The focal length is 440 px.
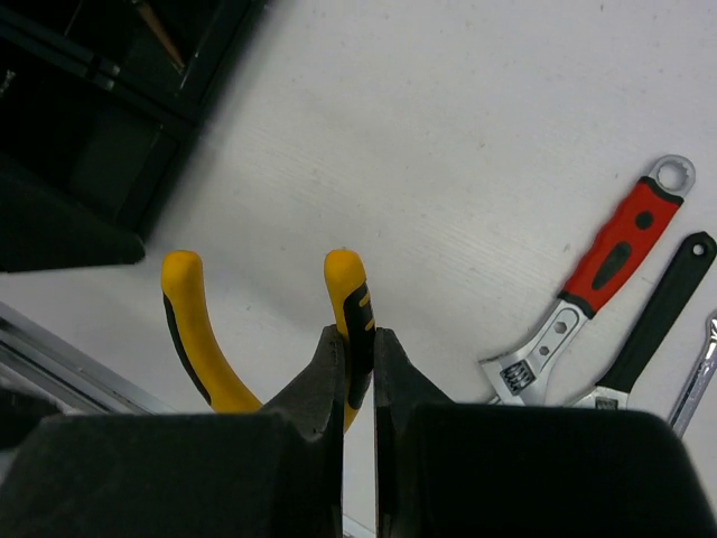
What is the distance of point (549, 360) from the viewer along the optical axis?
31.9 cm

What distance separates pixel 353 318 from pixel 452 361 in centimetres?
22.4

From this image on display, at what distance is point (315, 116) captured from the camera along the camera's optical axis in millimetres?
354

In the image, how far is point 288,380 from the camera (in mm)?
351

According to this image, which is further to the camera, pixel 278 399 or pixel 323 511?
pixel 278 399

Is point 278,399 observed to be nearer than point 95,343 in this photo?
Yes

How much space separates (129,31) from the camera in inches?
14.66

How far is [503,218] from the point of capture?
335 millimetres

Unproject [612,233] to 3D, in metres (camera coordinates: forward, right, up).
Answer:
(0.312, 0.177, 0.027)

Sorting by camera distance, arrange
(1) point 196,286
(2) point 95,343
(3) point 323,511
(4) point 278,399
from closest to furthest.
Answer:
1. (3) point 323,511
2. (4) point 278,399
3. (1) point 196,286
4. (2) point 95,343

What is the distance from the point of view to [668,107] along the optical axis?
32.3 cm

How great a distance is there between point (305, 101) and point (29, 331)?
31.0cm

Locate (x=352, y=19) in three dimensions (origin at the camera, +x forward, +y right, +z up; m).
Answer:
(0.352, -0.009, 0.203)

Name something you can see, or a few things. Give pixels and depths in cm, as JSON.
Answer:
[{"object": "black-handled wrench", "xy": [654, 313], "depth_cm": 31.5}, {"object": "red-handled adjustable wrench", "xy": [612, 252], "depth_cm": 31.1}]

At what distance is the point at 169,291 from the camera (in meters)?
0.131

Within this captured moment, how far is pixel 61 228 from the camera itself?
190 mm

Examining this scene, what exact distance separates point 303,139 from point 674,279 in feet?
0.978

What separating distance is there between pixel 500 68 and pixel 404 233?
0.482ft
